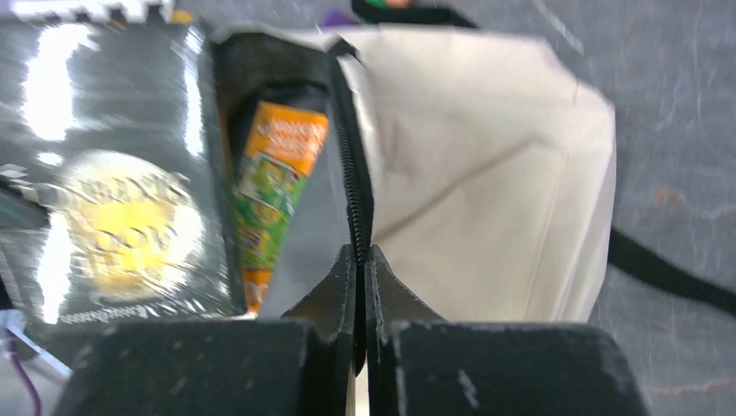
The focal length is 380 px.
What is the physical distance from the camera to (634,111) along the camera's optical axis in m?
0.294

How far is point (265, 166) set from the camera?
32.2 cm

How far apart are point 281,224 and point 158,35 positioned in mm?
159

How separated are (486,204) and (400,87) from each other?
0.125 meters

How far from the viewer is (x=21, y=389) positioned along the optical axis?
0.479m

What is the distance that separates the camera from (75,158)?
0.792 ft

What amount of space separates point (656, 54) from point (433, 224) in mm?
221

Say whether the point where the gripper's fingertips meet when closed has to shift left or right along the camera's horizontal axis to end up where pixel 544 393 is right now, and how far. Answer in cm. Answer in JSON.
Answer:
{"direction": "right", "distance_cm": 1.6}

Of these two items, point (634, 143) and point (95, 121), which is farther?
point (634, 143)

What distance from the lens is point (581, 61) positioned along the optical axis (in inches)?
12.27

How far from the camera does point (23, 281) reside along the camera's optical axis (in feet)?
0.832

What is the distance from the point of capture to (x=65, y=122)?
0.237 metres

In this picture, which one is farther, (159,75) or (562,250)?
(562,250)

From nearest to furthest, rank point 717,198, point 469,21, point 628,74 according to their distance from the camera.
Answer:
point 717,198 < point 628,74 < point 469,21

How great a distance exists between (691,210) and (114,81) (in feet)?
1.342

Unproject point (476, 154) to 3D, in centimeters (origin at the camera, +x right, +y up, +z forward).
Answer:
(9.4, 4.6, 31.7)

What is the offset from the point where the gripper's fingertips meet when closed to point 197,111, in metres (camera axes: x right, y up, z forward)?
(-0.110, 0.082, 0.098)

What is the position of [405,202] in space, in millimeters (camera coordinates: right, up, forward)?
(33, 6, 313)

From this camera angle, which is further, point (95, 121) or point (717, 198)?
point (717, 198)

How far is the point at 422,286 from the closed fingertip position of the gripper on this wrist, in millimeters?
165

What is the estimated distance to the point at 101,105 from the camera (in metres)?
0.238

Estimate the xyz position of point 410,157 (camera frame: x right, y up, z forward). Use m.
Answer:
(0.037, 0.044, 0.319)

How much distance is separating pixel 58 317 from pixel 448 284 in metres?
0.287

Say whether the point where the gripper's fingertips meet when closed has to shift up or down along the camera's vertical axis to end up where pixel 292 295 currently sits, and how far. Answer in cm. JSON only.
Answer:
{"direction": "down", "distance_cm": 4.3}

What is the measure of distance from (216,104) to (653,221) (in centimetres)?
32.8

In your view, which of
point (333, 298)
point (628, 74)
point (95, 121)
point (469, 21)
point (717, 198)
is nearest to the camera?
point (333, 298)

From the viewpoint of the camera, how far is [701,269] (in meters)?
0.266
